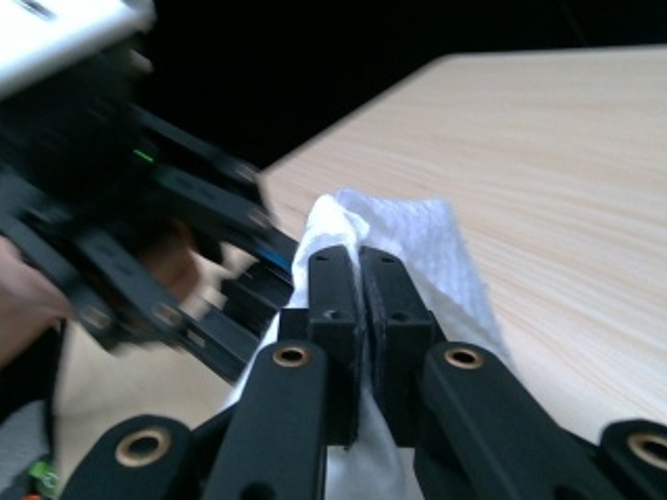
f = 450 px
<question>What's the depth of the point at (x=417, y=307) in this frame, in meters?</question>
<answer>Maybe 0.081 meters.</answer>
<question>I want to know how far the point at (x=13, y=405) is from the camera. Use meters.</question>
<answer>Estimated at 1.198 meters.</answer>
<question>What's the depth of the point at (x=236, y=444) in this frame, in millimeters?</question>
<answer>It's 51 millimeters away.</answer>
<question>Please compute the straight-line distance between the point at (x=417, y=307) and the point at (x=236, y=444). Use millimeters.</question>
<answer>I'd say 41 millimeters.</answer>
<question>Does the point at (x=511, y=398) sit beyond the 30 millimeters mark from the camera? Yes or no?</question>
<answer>yes</answer>
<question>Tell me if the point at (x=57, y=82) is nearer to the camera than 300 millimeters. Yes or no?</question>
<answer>yes</answer>
